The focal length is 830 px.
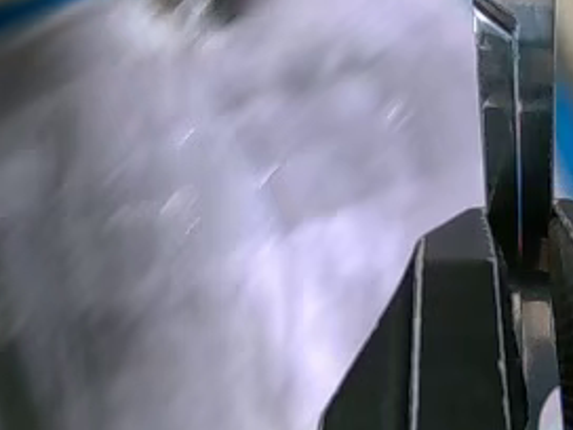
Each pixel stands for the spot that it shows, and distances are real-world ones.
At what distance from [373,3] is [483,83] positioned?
5.52 inches

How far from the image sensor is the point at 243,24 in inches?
9.06

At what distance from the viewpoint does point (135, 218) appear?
8.46 inches

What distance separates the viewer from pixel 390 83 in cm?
21.3

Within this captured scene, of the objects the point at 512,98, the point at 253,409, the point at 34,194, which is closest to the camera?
the point at 512,98

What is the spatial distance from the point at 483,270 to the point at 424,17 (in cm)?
15.5

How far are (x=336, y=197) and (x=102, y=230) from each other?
0.193 feet

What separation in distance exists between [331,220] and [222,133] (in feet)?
0.127

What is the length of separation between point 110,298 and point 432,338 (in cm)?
15.0

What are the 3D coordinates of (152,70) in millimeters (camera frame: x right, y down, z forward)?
(-36, -39, 231)

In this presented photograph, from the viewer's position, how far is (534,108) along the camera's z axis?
8.9cm

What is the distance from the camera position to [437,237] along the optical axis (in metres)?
0.085

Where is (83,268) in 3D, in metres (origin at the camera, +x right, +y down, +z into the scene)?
(-0.049, 0.013, 0.213)

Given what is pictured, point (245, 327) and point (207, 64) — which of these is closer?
point (245, 327)

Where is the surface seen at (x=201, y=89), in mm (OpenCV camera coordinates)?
(-22, -33, 225)

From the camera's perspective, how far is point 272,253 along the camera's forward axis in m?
0.203

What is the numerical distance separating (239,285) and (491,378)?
0.462 ft

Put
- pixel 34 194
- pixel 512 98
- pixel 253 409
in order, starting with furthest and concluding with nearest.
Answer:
1. pixel 34 194
2. pixel 253 409
3. pixel 512 98

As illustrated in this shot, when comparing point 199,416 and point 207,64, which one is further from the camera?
point 207,64

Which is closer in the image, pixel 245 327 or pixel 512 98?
pixel 512 98

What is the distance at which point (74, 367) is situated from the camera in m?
0.203

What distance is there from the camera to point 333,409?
67 millimetres

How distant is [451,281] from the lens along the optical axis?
7.5 centimetres
